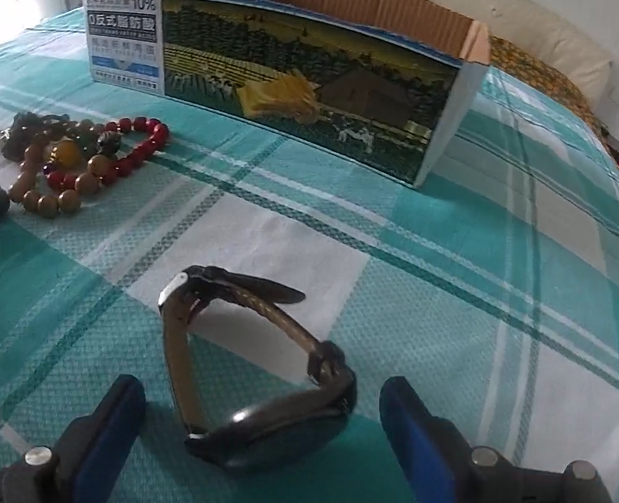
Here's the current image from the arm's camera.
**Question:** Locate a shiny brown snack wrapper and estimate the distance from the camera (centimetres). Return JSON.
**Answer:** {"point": null, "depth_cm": null}

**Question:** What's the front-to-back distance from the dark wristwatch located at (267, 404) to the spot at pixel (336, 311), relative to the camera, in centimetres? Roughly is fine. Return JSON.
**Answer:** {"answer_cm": 6}

